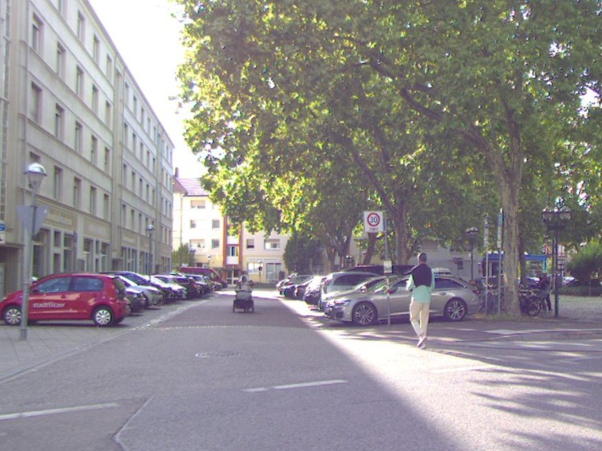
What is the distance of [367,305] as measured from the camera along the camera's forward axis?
65.5ft

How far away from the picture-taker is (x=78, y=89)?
41137 millimetres

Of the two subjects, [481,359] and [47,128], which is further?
[47,128]

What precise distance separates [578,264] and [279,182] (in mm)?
22903

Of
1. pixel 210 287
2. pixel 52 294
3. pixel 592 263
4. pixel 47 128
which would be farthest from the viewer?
pixel 592 263

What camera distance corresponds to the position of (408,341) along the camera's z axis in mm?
13551

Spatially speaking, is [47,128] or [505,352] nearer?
[505,352]

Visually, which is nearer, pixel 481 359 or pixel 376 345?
pixel 481 359

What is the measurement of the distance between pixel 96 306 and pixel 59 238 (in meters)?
18.3

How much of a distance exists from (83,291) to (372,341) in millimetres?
10222

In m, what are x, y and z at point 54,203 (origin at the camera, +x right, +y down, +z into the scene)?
(-12.33, -1.00, 36.20)

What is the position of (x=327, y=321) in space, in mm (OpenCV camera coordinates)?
(808, 2655, 19703)

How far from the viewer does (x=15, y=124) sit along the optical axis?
30.5 metres

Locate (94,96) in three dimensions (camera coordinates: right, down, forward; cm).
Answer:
(-1285, -777, 4509)

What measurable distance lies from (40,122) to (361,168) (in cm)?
1800

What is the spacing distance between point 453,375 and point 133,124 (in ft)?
176

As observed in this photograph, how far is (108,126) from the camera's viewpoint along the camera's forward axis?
49209 mm

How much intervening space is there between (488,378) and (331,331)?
7593 millimetres

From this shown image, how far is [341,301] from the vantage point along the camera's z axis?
20.0 m

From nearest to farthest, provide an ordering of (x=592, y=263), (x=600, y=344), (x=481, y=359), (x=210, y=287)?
(x=481, y=359) → (x=600, y=344) → (x=210, y=287) → (x=592, y=263)

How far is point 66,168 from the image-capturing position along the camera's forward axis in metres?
38.5

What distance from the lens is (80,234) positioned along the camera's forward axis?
41219 millimetres

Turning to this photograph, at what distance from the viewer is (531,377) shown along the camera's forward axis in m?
8.82
